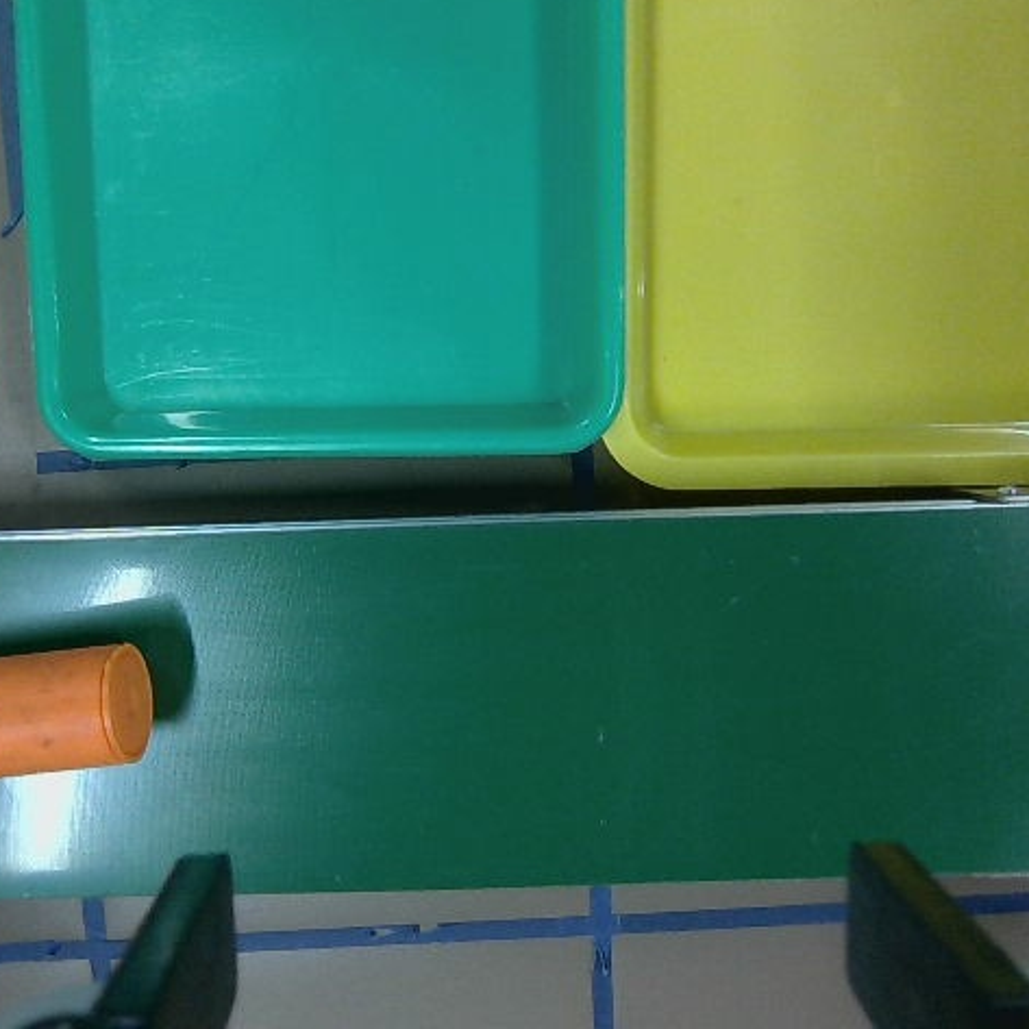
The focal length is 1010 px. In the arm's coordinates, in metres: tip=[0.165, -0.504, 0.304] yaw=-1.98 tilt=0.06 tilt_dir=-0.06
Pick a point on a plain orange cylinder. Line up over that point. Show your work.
Plain orange cylinder: at (75, 708)
Spot straight below the gripper: (504, 621)
Error right in the picture ≈ -0.161 m
Error up in the picture ≈ -0.025 m
Picture right, in the arm's axes = (cos(yaw), sin(yaw)) = (cos(-1.98), sin(-1.98)) = (-0.398, -0.917)
Picture up, in the arm's axes = (-sin(yaw), cos(yaw)) = (0.917, -0.398)
Move = error right · picture right + error up · picture up = -0.161 · (-0.398, -0.917) + (-0.025) · (0.917, -0.398) = (0.041, 0.158) m
Target = tip + move = (0.165, -0.504) + (0.041, 0.158) = (0.206, -0.346) m
Distance to move = √(0.041² + 0.158²) = 0.163 m
Already lined up (within 0.02 m)? 0.163 ≥ 0.02, so no
